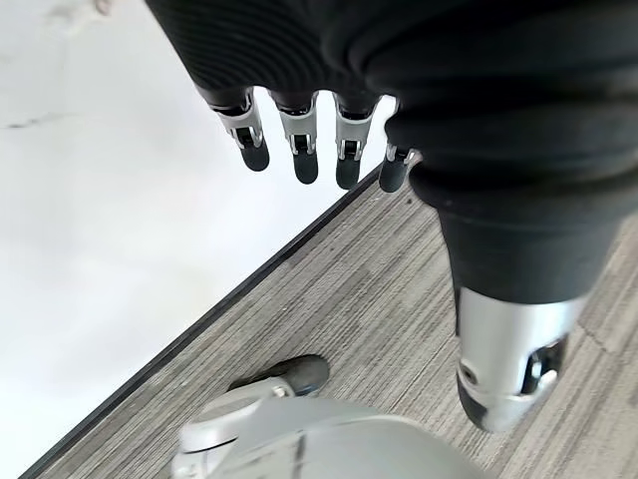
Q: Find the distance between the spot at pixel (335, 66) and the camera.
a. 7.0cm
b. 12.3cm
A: a
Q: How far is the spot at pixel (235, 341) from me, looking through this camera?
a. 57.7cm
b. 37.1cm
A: a
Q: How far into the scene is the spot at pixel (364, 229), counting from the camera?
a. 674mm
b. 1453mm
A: a
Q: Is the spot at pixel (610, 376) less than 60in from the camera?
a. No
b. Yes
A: b
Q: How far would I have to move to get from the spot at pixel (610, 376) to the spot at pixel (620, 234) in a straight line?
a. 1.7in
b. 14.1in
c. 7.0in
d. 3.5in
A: b
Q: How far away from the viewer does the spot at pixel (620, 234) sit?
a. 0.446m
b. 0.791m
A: b
